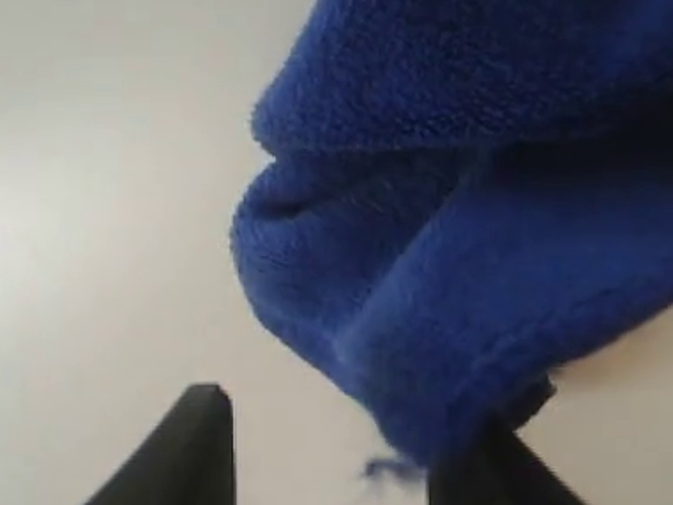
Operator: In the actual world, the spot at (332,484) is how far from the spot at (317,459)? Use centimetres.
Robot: 0.8
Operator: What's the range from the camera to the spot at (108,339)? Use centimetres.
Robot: 25.9
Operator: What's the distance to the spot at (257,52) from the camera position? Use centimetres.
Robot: 21.3
